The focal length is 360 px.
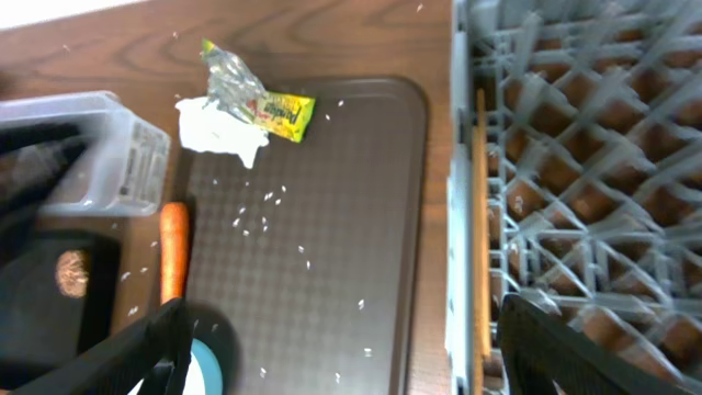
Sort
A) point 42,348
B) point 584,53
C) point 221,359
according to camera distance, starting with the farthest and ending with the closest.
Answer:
1. point 42,348
2. point 221,359
3. point 584,53

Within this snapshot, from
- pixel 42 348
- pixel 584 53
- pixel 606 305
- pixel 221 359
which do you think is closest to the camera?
pixel 606 305

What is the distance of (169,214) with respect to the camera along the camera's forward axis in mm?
406

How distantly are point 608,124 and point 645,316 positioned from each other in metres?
0.164

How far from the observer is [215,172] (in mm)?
432

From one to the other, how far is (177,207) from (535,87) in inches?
14.94

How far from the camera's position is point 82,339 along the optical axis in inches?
15.66

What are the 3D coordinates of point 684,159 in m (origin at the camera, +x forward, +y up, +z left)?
(0.257, 0.027, -0.246)

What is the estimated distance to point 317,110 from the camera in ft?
1.350

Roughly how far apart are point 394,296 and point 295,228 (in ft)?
0.414

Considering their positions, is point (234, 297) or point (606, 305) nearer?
point (606, 305)

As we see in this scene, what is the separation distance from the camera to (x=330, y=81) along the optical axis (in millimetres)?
415

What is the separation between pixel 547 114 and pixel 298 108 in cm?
26.1

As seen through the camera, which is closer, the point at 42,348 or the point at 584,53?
the point at 584,53

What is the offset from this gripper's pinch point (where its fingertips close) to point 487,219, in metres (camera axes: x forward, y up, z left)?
(0.221, 0.014, -0.124)

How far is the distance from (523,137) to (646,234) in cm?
12.5

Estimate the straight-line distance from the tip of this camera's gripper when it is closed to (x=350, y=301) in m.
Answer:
0.266

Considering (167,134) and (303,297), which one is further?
(167,134)

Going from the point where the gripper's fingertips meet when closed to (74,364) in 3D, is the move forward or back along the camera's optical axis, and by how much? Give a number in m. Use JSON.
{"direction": "back", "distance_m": 0.030}

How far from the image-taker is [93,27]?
56.8cm

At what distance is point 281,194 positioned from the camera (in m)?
0.400

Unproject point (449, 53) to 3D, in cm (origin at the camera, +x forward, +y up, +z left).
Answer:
(38.5, 15.5, -11.0)

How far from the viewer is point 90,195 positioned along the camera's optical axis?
0.353 metres

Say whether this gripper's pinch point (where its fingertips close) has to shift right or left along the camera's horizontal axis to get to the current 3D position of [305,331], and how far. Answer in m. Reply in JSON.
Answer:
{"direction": "left", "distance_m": 0.042}

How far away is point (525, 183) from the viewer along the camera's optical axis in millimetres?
325

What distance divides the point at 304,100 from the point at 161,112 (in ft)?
0.702

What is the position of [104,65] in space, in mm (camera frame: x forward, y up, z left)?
(540, 200, 372)
